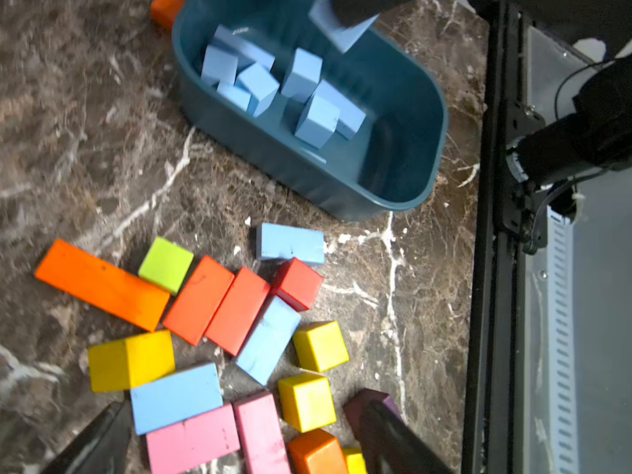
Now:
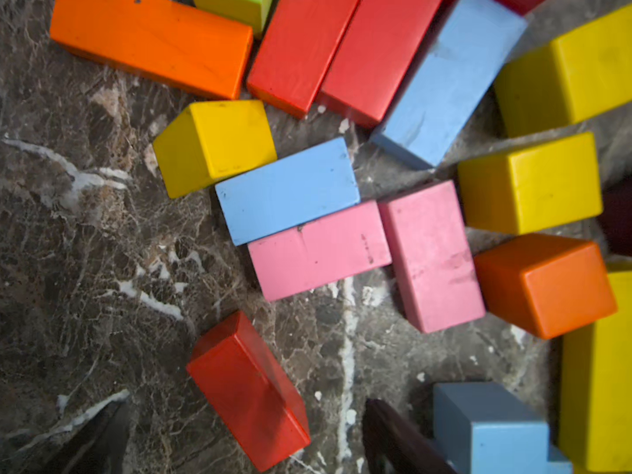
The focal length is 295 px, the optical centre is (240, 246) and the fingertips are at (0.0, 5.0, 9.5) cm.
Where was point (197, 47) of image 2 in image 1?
[135, 299]
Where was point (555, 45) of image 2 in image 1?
[309, 334]
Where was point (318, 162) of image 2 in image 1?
[199, 377]
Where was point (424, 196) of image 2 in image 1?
[257, 403]
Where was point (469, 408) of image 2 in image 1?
out of view
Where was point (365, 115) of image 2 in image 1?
[228, 351]
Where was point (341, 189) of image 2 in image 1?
[211, 396]
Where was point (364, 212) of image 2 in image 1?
[224, 412]
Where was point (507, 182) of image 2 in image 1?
[294, 401]
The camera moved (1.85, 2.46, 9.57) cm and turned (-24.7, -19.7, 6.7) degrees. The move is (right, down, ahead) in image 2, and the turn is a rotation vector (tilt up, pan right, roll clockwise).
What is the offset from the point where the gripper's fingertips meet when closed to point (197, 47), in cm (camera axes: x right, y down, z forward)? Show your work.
Same point in image 1: (135, 299)
Lens distortion: small, but non-square pixels can throw off triangulation
Depth: about 12.7 cm
Right of the camera: about -1.8 cm
Down from the camera: about -8.0 cm
Offset = (right, down, depth) - fingertips = (-1.8, -8.0, 12.7) - (0.0, 5.0, 9.5) = (-1.8, -13.0, 3.2) cm
Between the fingers? no
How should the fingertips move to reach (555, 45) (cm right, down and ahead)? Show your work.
Same point in image 1: (309, 334)
Lens distortion: small, but non-square pixels can throw off triangulation
Depth: about 10.3 cm
Right of the camera: about 11.1 cm
Down from the camera: about -6.6 cm
Offset = (right, down, depth) - fingertips = (11.1, -6.6, 10.3) - (0.0, 5.0, 9.5) = (11.1, -11.6, 0.8) cm
Between the fingers? no
